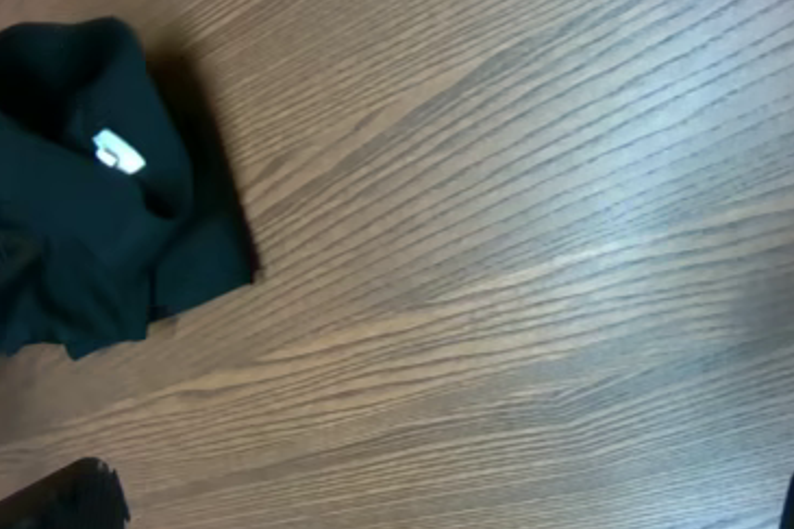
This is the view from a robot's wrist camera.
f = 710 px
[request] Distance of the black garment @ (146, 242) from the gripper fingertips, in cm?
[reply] 40.6
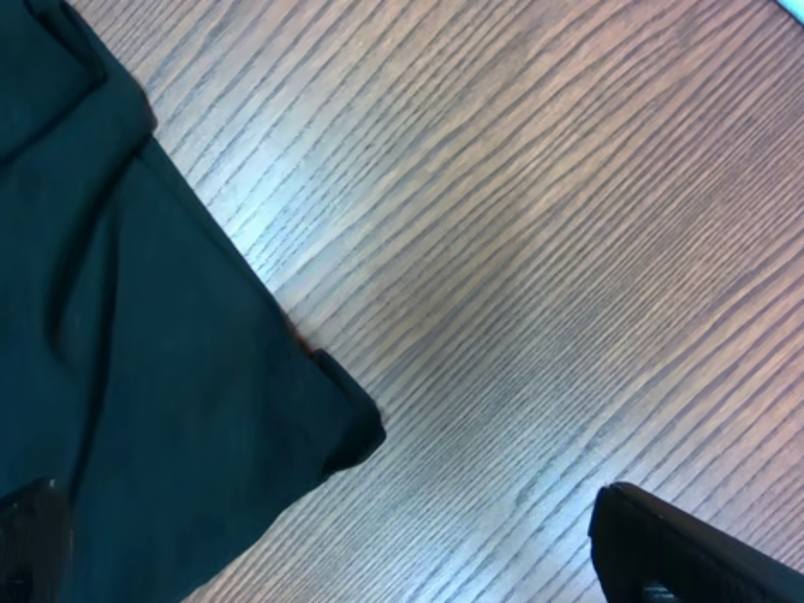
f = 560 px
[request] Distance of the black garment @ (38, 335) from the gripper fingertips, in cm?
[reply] 24.7
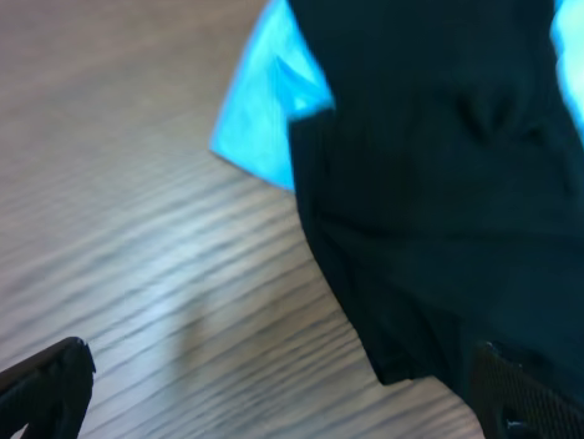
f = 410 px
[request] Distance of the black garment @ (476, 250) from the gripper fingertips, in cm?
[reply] 17.2
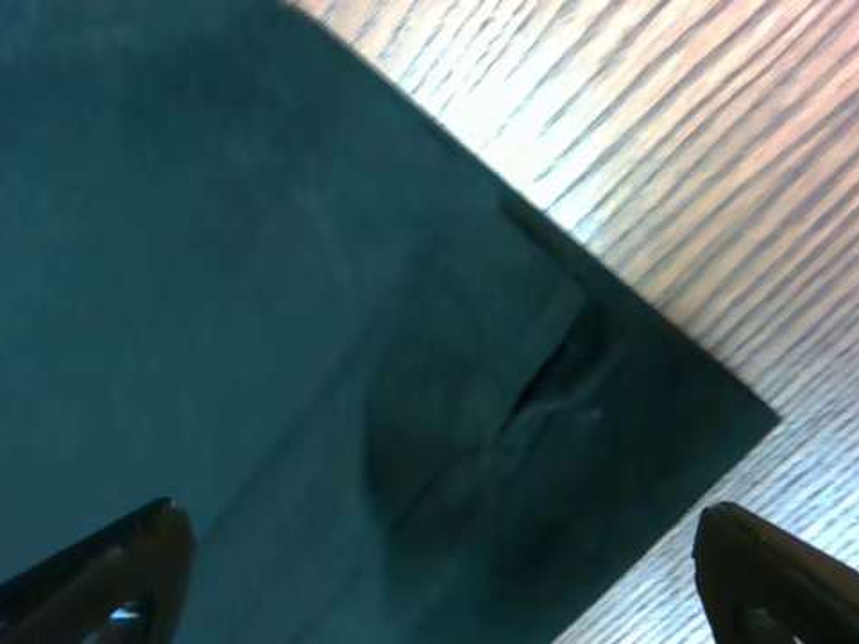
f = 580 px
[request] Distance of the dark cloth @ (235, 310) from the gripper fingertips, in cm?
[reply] 12.3
